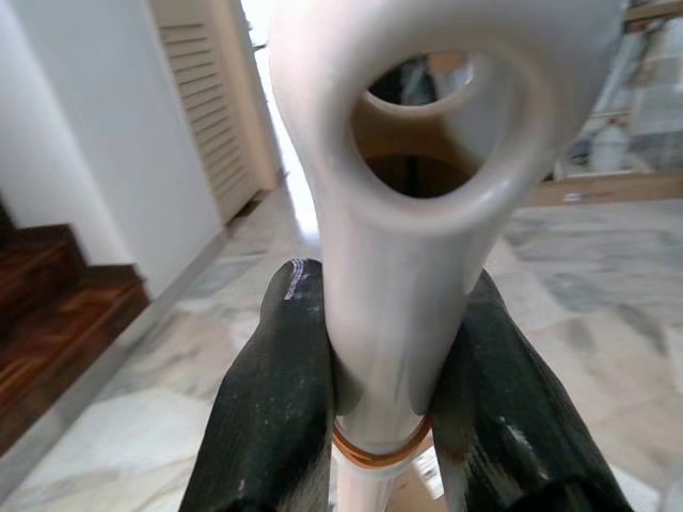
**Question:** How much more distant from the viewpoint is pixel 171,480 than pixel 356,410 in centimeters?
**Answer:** 88 cm

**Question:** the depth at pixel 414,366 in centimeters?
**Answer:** 7 cm

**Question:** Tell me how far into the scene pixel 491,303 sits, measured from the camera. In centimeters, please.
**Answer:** 7 cm

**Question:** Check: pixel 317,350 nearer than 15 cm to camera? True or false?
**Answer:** true

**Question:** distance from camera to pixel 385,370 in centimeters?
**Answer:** 7 cm

